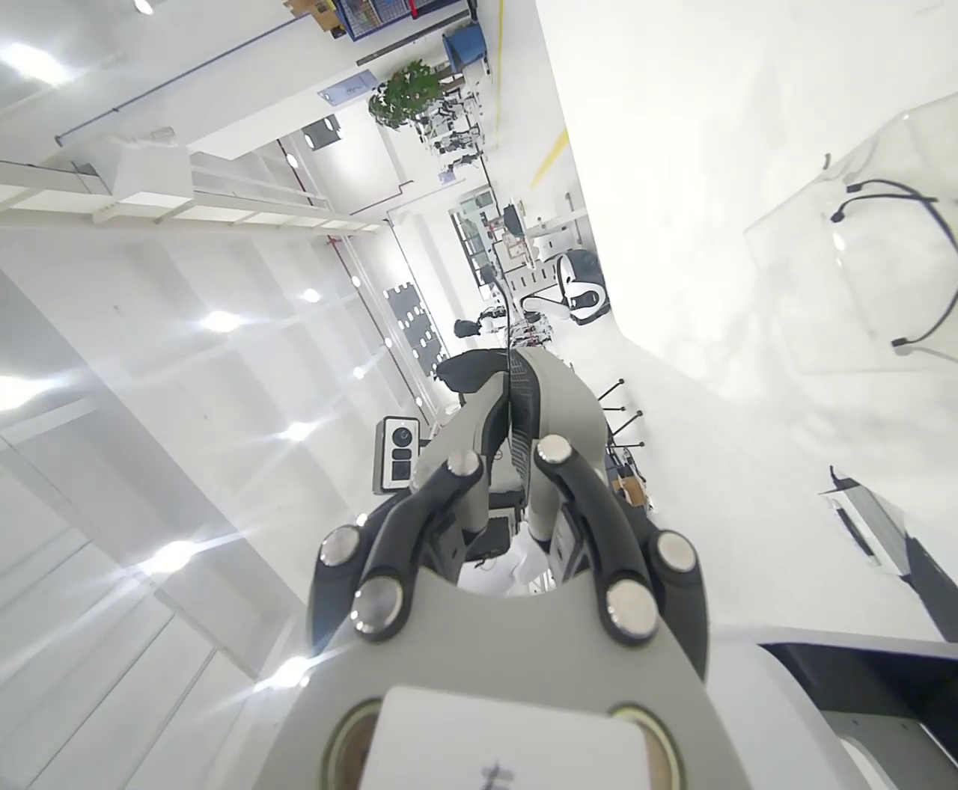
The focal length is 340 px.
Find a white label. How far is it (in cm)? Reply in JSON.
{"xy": [434, 739], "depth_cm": 4.4}
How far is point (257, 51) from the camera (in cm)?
360.8
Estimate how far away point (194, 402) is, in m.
4.047
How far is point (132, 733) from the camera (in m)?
3.041
